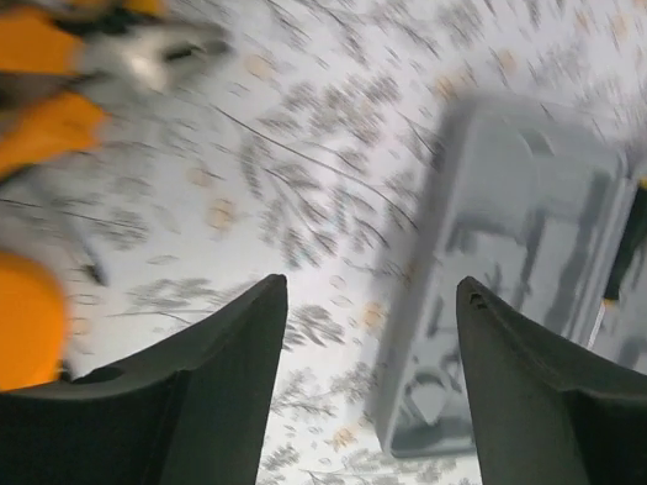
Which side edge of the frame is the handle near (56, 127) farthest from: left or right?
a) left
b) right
b

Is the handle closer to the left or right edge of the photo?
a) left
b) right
a

